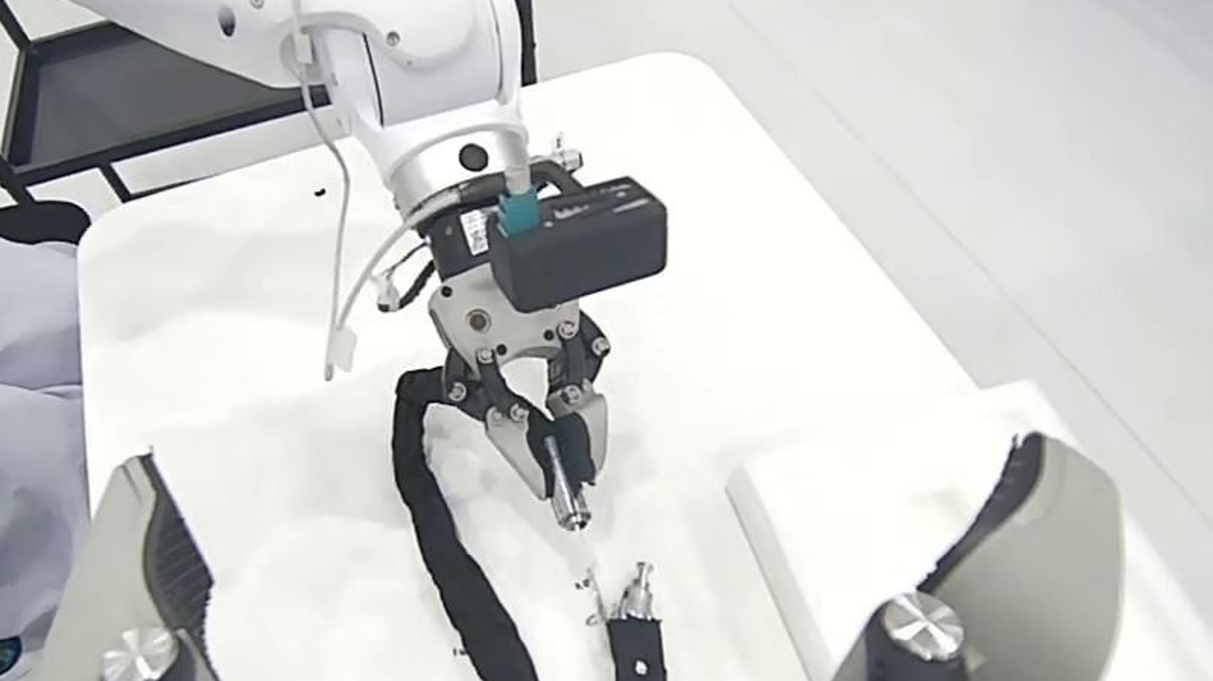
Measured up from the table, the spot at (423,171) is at 195 millimetres.
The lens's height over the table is 439 millimetres.
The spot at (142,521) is 350 millimetres above the table.
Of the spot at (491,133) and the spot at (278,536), the spot at (278,536) is lower.
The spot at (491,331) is 147 millimetres above the table.
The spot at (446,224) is 176 millimetres above the table.
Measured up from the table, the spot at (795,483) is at 40 millimetres.
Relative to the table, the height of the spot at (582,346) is 132 millimetres.
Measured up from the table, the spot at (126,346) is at 0 millimetres.
